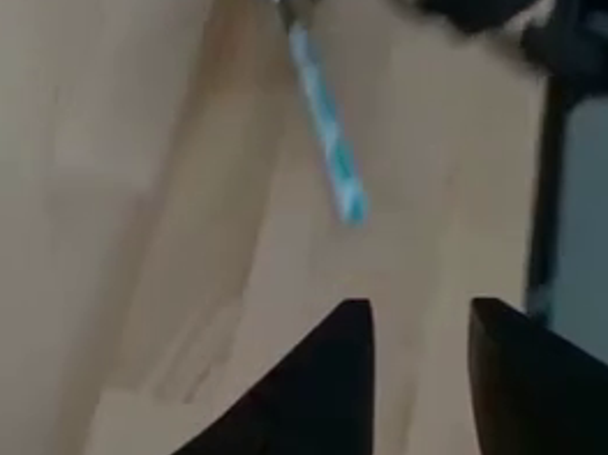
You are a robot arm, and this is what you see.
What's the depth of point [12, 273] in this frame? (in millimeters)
Depth: 304 mm.
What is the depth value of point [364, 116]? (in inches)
Around 15.7 in.
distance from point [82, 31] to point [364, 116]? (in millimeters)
Best guess: 147 mm.
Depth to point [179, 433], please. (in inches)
Estimated at 12.4 in.
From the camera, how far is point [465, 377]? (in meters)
That's 0.384 m.
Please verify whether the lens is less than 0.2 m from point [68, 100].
Nope.
